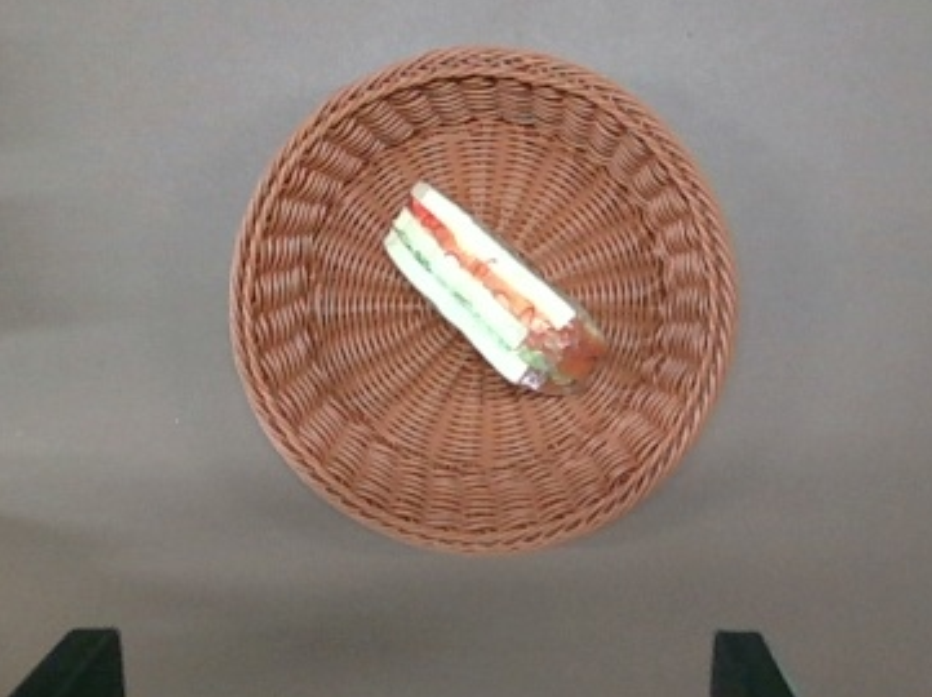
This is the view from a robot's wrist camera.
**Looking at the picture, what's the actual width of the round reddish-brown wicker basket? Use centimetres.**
29.0

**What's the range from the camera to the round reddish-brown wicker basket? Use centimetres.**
62.9

